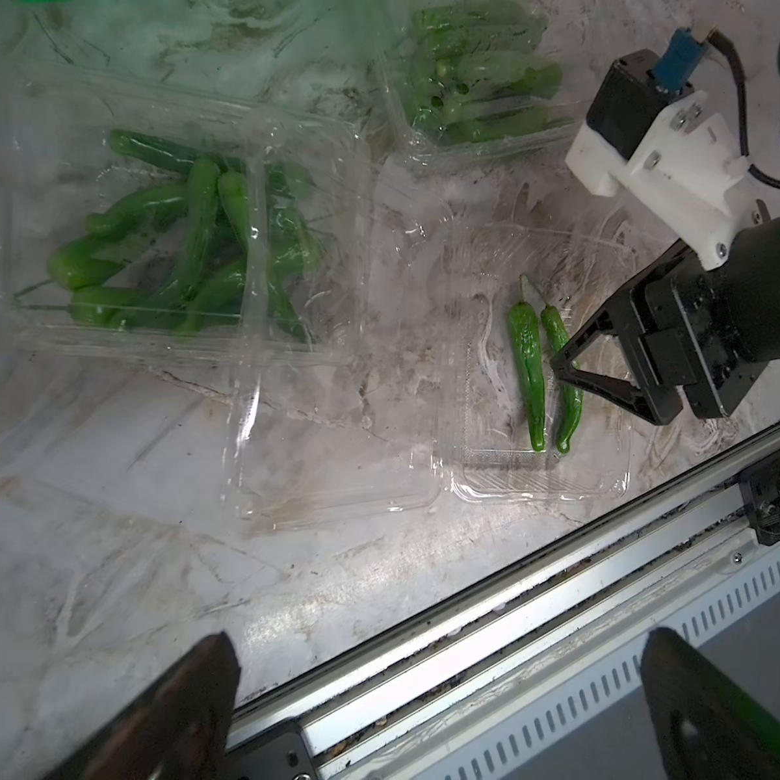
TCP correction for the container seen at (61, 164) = left 9 inches; up 4 inches
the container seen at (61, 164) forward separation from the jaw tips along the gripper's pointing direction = 9 inches
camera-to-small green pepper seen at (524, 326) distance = 13 inches
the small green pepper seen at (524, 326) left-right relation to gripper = right
